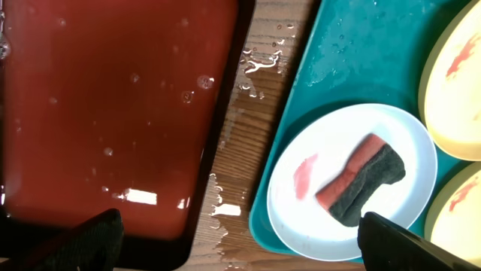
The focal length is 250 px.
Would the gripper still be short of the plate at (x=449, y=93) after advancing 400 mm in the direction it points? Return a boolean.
False
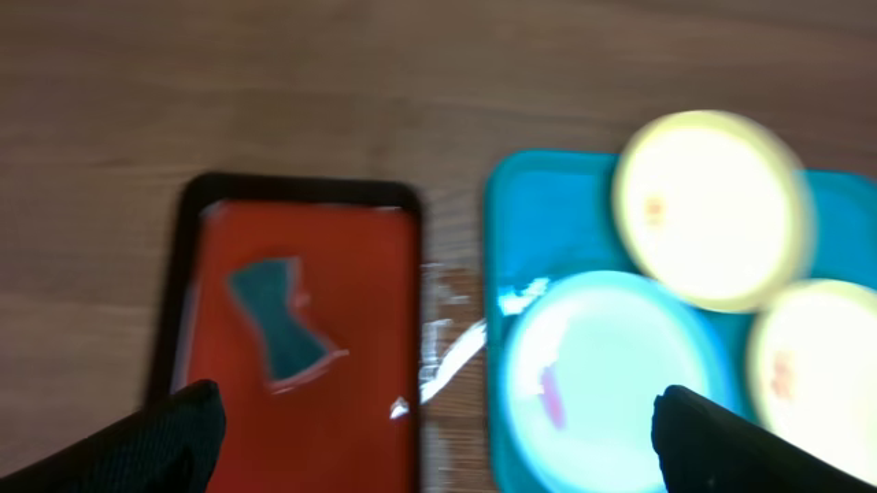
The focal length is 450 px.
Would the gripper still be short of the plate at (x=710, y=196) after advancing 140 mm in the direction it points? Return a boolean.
True
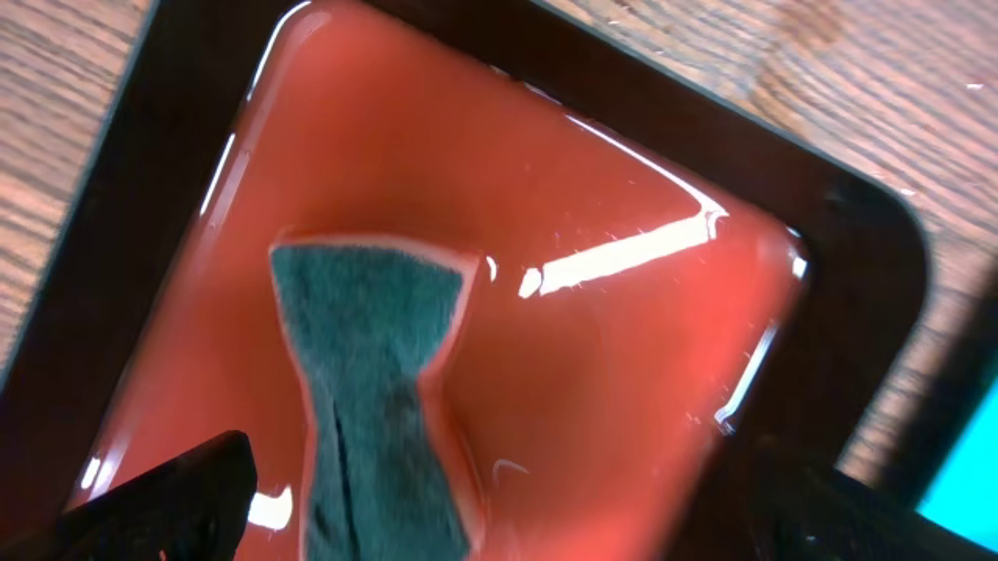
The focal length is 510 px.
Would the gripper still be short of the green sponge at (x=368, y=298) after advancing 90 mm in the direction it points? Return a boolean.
False
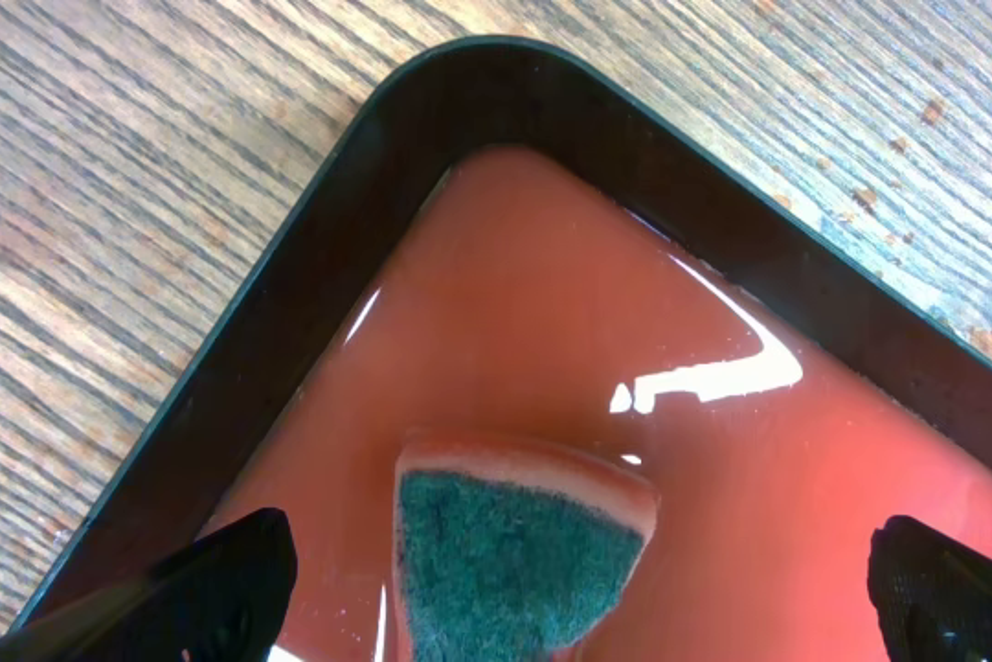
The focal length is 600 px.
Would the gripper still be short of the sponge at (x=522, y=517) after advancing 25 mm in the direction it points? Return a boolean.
False
